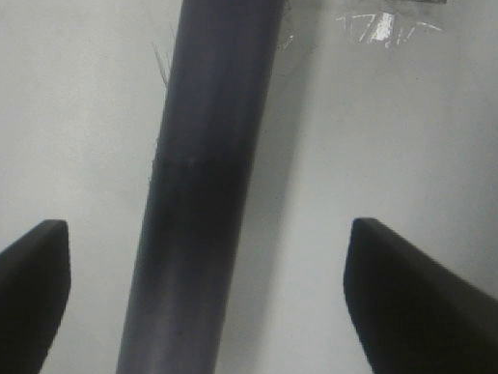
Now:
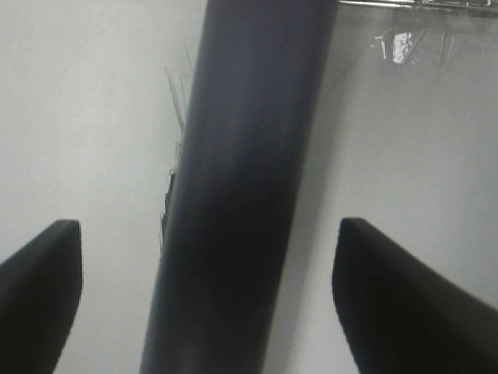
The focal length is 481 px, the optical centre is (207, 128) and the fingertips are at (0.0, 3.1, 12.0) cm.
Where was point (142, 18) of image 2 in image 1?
[132, 5]
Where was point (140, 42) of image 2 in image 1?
[130, 24]
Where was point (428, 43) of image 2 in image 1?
[380, 25]
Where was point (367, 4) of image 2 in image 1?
out of view
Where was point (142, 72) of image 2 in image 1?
[132, 51]
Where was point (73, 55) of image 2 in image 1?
[70, 38]
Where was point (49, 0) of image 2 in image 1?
out of view
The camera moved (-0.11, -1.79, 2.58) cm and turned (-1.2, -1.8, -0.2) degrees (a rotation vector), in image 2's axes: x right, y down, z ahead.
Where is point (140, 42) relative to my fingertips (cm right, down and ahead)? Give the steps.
Match in image 1: (130, 24)
Lens distortion: small
With the camera's turn undone = (130, 24) rotated by (1.2, 1.8, 0.2) degrees = (145, 14)
Parallax in y = 14 - 42 = -28 px
Pixels from centre = 14 - 128 = -114 px
Depth = (focal length * move down - pixels from centre * move ahead) / parallax = (481 * (-1.79) - (-114) * 2.58) / (-28) = (-860.99 - (-294.12)) / (-28) = -566.87 / (-28) = 20.2 cm
Right of the camera = (x - centre x) * depth / focal length = (140 - 207) * 20.2 / 481 = -2.8 cm
Down from the camera = (y - centre y) * depth / focal length = (42 - 128) * 20.2 / 481 = -3.6 cm
Offset = (right, down, depth) - fingertips = (-2.8, -3.6, 20.2) - (0.0, 3.1, 12.0) = (-2.8, -6.7, 8.2) cm
Between the fingers? no
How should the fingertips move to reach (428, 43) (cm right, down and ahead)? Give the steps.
Match in image 1: (380, 25)
Lens distortion: small
With the camera's turn undone = (380, 25) rotated by (1.2, 1.8, 0.2) degrees = (399, 14)
Parallax in x = 399 - 428 = -29 px
Pixels from centre = 399 - 207 = 192 px
Depth = (focal length * move right - pixels from centre * move ahead) / parallax = (481 * (-0.11) - 192 * 2.58) / (-29) = (-52.91 - 495.36) / (-29) = -548.27 / (-29) = 18.9 cm
Right of the camera = (x - centre x) * depth / focal length = (428 - 207) * 18.9 / 481 = 8.7 cm
Down from the camera = (y - centre y) * depth / focal length = (43 - 128) * 18.9 / 481 = -3.3 cm
Offset = (right, down, depth) - fingertips = (8.7, -3.3, 18.9) - (0.0, 3.1, 12.0) = (8.7, -6.4, 6.9) cm
Between the fingers? no
